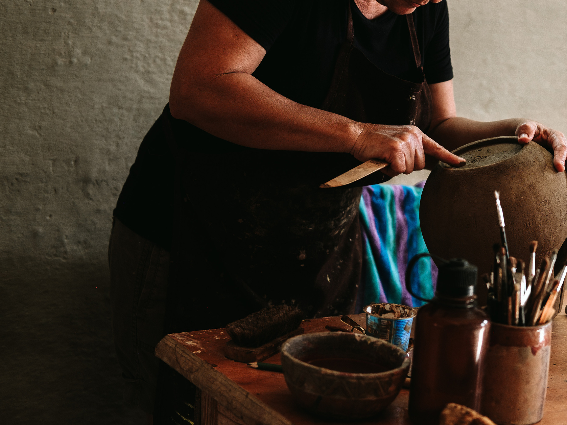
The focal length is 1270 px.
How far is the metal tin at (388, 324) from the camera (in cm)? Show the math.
Edges: (365, 311), (417, 311)
True size across the line of sight ≈ 6.2 cm
Size in the image = 417 - 365 = 52 px
Distance = focal length × true size / size in the image = 1270 × 6.2 / 52 = 151.4 cm
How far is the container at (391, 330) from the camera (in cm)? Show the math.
Edges: (365, 311), (417, 311)
True size across the line of sight ≈ 6.1 cm
Size in the image = 417 - 365 = 52 px
Distance = focal length × true size / size in the image = 1270 × 6.1 / 52 = 149.0 cm
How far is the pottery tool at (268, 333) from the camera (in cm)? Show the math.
Edges: (224, 351), (303, 316)
True size across the line of sight ≈ 10.1 cm
Size in the image = √((303 - 224)² + (351 - 316)²) = 86 px
Distance = focal length × true size / size in the image = 1270 × 10.1 / 86 = 149.2 cm
